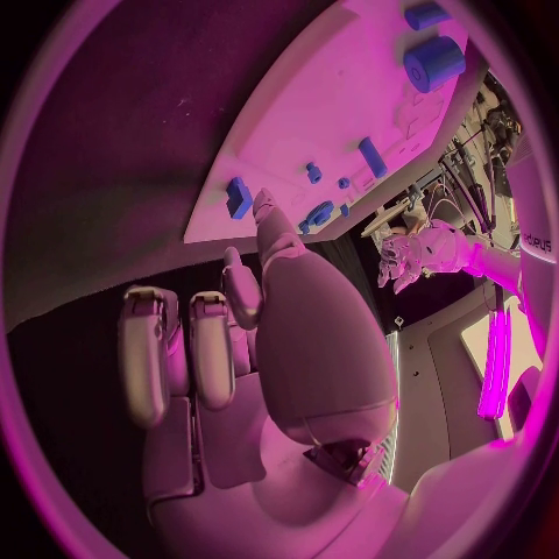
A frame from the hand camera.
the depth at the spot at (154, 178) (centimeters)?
8.7 cm
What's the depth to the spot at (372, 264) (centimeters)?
262.6 cm
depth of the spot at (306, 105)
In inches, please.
3.1 in
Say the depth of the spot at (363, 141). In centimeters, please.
12.9 cm
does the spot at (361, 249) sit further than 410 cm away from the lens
No
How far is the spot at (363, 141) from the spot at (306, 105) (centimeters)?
9.5 cm
